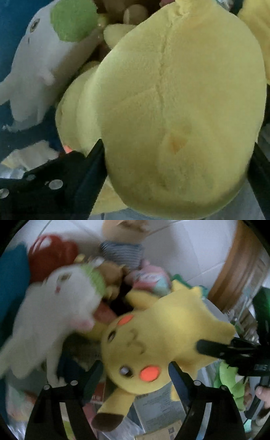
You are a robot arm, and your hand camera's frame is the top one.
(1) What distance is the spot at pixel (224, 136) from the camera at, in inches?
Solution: 3.6 in
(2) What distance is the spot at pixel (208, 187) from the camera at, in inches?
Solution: 3.5 in
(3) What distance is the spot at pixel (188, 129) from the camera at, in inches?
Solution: 3.6 in
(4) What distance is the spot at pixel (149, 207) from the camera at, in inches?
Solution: 3.8 in
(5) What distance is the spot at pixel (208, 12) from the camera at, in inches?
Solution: 3.9 in
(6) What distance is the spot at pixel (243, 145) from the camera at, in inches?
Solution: 3.7 in
